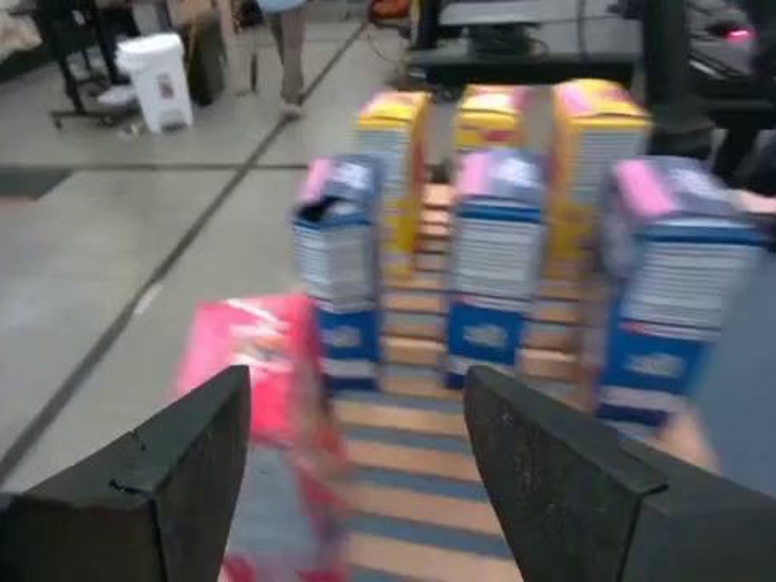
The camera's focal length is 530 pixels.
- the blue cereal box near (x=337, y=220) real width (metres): 0.041
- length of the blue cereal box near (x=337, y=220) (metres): 0.134
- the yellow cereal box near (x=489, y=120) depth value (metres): 0.335
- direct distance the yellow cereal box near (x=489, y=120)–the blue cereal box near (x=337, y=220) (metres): 0.156
